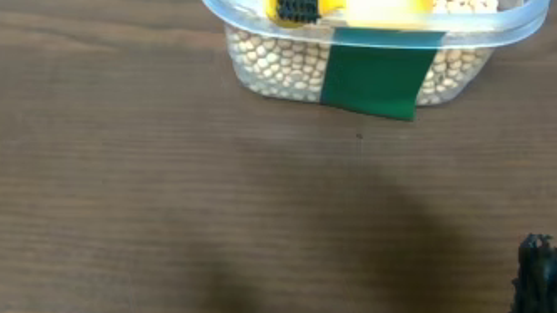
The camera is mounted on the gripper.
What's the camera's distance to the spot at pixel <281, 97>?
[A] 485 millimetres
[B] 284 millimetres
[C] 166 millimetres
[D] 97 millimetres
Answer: [B]
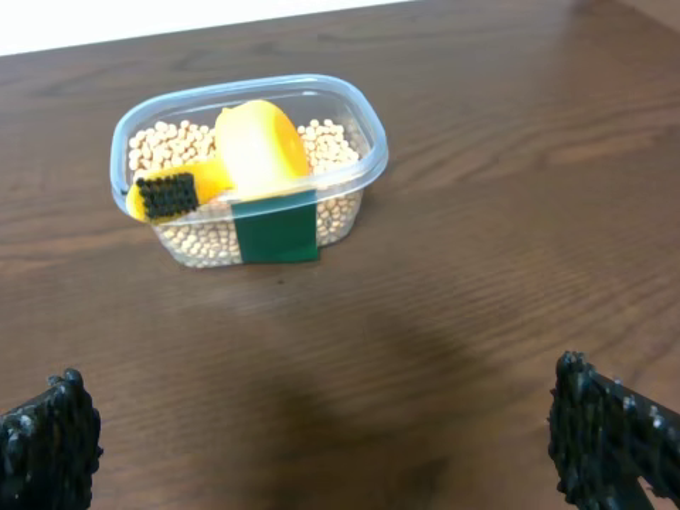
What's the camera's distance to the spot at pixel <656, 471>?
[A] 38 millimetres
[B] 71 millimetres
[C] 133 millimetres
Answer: [B]
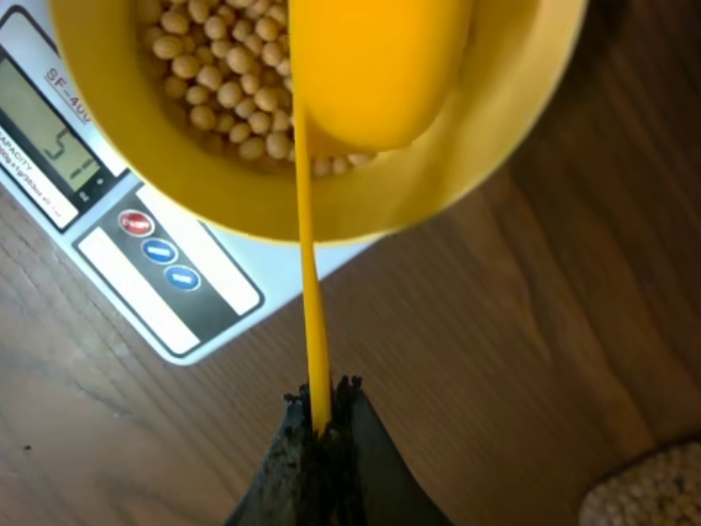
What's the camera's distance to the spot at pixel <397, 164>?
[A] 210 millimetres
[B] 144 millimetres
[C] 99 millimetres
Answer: [B]
